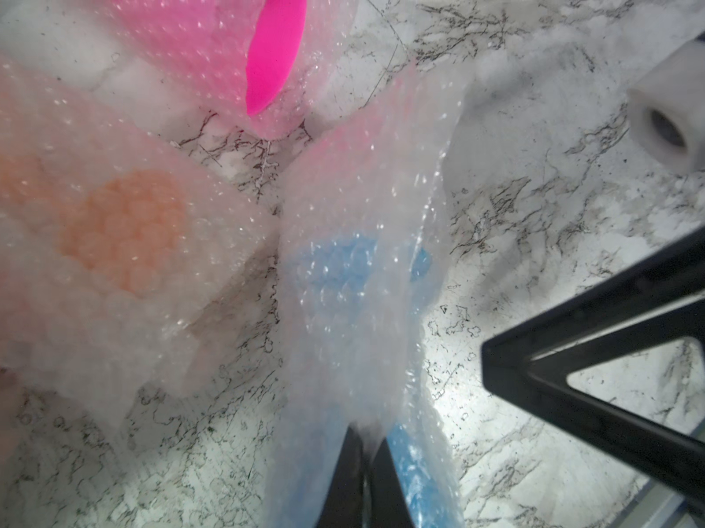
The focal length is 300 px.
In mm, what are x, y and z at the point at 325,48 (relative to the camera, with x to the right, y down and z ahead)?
(-19, -142, 210)

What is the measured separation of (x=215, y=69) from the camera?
0.143m

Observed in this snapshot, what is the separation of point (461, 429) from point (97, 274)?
20.1 centimetres

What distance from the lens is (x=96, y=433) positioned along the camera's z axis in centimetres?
15.8

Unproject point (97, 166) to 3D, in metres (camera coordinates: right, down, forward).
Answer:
(-0.099, -0.035, 0.118)

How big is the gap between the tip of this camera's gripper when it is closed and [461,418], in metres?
0.121

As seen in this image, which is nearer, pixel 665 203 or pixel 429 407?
pixel 429 407

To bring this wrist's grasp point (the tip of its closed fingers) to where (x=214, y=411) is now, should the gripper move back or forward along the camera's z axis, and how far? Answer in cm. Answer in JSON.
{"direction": "forward", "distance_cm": 7.3}

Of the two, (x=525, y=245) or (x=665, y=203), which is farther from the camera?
(x=665, y=203)

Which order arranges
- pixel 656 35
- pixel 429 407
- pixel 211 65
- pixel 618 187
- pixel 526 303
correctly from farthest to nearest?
1. pixel 656 35
2. pixel 618 187
3. pixel 526 303
4. pixel 429 407
5. pixel 211 65

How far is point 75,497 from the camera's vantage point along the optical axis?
153 mm

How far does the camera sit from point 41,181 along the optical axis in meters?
0.108

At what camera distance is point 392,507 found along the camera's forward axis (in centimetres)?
6.0

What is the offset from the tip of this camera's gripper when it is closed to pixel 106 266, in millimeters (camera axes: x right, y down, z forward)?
(-90, -51, 13)

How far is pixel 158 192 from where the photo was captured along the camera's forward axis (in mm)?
123

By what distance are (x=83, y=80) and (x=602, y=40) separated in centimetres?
38.7

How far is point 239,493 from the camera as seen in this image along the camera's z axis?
163 millimetres

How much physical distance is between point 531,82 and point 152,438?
342 mm

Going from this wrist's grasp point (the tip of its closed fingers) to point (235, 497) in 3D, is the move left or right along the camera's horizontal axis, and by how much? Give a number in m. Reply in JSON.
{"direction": "left", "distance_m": 0.067}

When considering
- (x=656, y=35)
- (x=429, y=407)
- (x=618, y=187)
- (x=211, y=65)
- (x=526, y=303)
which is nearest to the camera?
(x=211, y=65)

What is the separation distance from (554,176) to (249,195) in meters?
0.222

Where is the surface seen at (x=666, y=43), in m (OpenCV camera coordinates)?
(0.277, -0.183, 0.258)

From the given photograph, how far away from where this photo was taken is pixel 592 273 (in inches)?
8.46

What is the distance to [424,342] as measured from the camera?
18.9cm

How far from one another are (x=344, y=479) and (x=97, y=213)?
121mm

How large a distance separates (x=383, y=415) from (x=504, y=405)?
0.481 ft

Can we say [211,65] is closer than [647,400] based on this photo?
Yes
